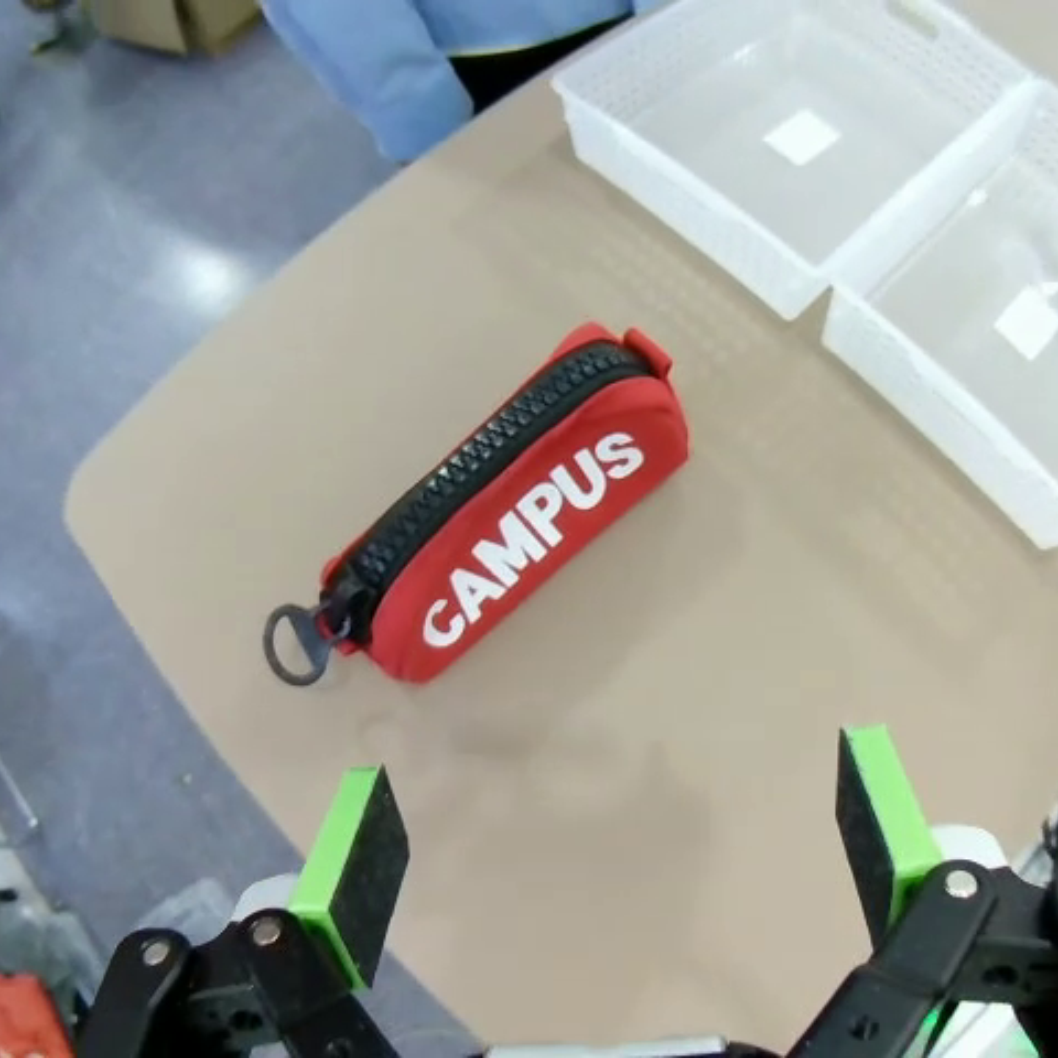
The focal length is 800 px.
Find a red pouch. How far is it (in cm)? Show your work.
Position in the image: (589, 435)
Endpoints: (357, 650), (668, 359)
Size in pixels = sqrt((668 - 357)^2 + (650 - 359)^2) = 426 px
Real size ≈ 21.0 cm
Depth = focal length * real size / size in pixels = 800 * 21.0 / 426 = 39.4 cm
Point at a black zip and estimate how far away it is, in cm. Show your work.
Position in the image: (594, 364)
Endpoints: (324, 625), (622, 346)
Size in pixels = sqrt((622 - 324)^2 + (625 - 346)^2) = 408 px
Real size ≈ 19.6 cm
Depth = focal length * real size / size in pixels = 800 * 19.6 / 408 = 38.4 cm
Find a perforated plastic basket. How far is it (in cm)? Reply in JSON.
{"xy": [761, 122], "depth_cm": 51.6}
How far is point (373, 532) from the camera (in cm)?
36.0
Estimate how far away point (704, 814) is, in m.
0.411
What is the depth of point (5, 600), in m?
1.454
